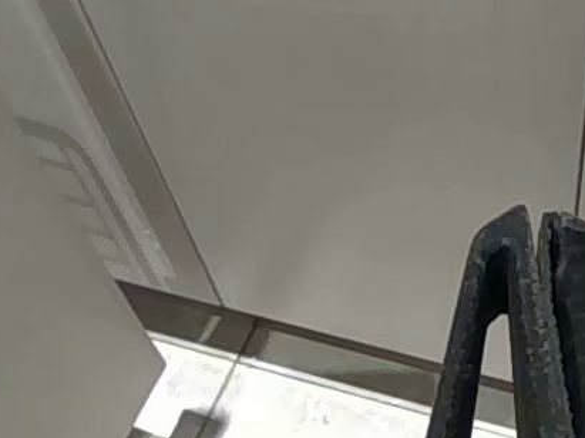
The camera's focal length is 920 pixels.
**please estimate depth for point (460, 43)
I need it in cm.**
About 40 cm

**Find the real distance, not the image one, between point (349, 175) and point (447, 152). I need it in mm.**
About 70 mm

